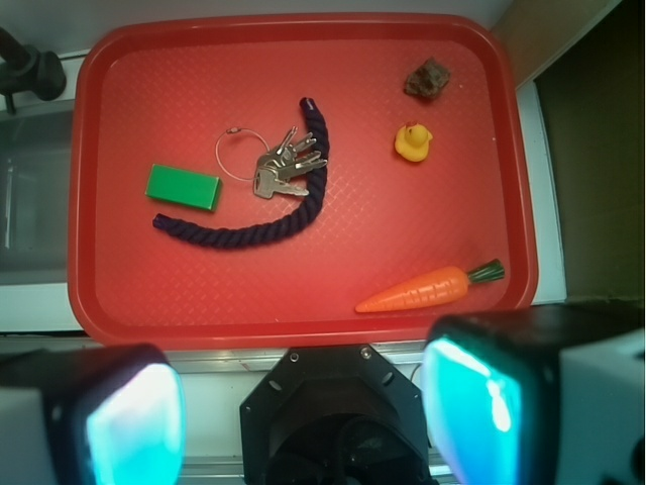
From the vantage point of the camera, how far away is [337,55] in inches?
12.33

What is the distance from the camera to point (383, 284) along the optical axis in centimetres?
29.8

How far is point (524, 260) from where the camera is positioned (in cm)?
29.0

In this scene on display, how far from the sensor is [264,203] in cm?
29.9

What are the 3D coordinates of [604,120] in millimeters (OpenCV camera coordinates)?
(248, -105, 251)

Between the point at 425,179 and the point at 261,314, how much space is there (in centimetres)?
19.4

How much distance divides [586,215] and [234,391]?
13.78 inches

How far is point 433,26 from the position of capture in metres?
0.306

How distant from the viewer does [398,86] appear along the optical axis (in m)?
0.313

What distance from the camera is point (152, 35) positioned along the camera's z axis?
0.984 ft

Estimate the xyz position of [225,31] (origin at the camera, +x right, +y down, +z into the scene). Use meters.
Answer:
(-0.077, -0.203, 0.303)

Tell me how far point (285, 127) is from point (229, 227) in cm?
10.5

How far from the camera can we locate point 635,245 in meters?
0.234

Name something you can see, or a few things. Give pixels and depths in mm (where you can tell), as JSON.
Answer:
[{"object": "red tray", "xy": [292, 313], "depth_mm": 293}, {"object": "dark blue rope", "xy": [264, 234]}, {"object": "yellow rubber duck", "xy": [413, 143], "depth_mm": 293}, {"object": "carrot", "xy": [419, 292], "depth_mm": 278}, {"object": "green block", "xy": [184, 188], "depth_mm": 289}]

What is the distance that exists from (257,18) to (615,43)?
30.4cm
